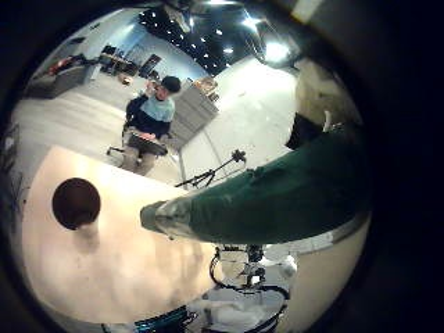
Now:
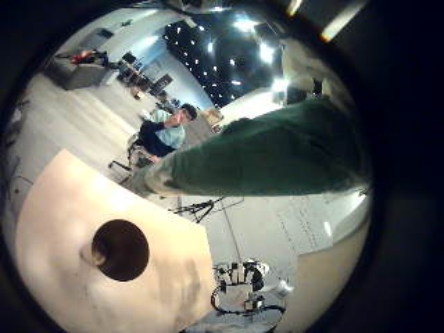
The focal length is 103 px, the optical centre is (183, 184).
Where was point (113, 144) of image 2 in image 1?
[108, 132]
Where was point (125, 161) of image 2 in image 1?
[120, 144]
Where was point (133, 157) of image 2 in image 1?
[125, 138]
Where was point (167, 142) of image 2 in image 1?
[156, 116]
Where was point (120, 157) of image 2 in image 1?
[116, 142]
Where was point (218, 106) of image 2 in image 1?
[213, 75]
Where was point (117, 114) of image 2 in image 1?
[107, 103]
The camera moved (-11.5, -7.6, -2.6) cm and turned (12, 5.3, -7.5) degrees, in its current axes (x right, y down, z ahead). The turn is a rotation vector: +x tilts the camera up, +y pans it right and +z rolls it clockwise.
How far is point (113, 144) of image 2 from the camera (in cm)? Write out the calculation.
Same point in image 1: (108, 132)
Lens distortion: too large to triangulate
Depth ≈ 145.5 cm
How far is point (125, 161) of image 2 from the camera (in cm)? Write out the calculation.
Same point in image 1: (120, 144)
Lens distortion: too large to triangulate
Depth ≈ 155.4 cm
